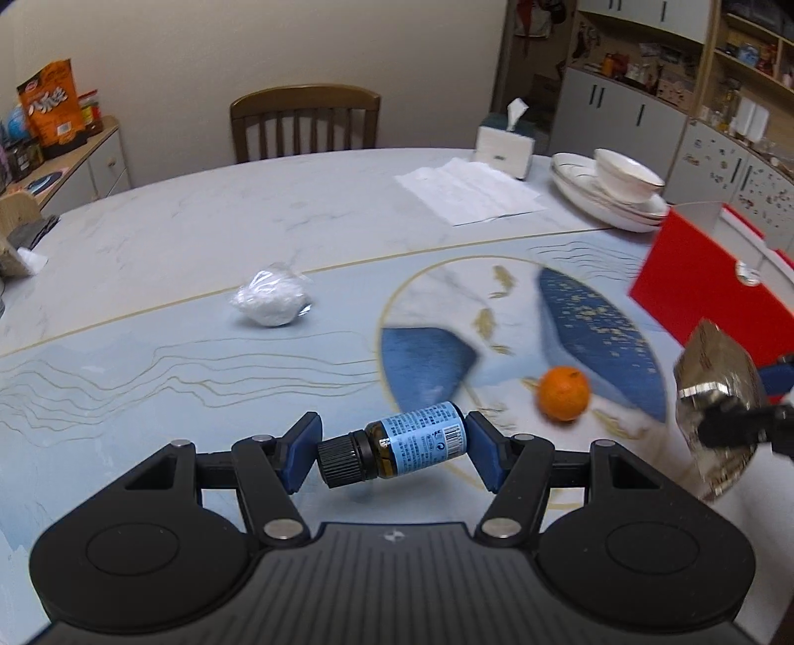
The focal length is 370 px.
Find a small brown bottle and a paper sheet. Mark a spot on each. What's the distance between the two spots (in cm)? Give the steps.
Small brown bottle: pixel (401, 444), depth ≈ 13.4 cm
Paper sheet: pixel (461, 191), depth ≈ 46.1 cm
Offset in the image plane ≈ 24.2 cm
Depth offset = 46.1 - 13.4 = 32.7 cm
Total distance = √(offset in the image plane² + depth offset²) = √(24.2² + 32.7²) = 40.7 cm
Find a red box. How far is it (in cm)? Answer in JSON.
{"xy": [688, 281], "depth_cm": 27.1}
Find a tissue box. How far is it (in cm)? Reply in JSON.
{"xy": [505, 151], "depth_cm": 50.6}
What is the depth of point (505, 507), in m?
0.066
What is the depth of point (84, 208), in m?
0.406
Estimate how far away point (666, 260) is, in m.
0.287
